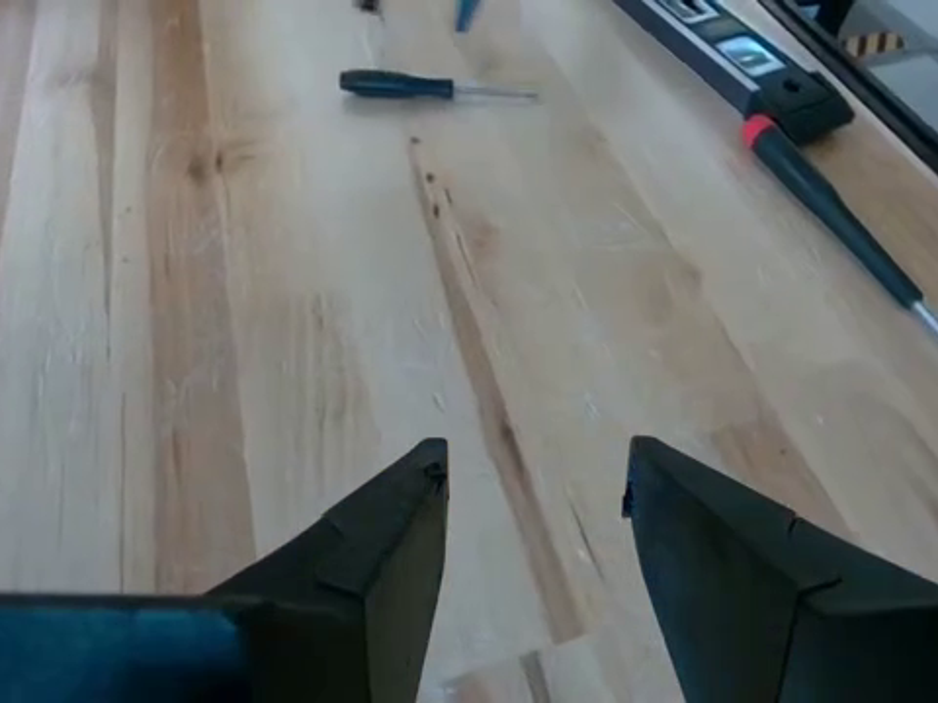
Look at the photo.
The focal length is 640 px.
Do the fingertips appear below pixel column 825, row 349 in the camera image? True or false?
true
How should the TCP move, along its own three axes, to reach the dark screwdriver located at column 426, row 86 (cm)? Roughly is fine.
left 4 cm, up 7 cm, forward 24 cm
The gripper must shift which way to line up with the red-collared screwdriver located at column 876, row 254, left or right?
right
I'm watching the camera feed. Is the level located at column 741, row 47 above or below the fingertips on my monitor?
above
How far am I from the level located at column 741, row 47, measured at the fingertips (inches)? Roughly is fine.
approximately 12 in
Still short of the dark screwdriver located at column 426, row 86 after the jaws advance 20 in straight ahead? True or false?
false
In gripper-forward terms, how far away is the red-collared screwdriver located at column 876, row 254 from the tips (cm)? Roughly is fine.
approximately 15 cm
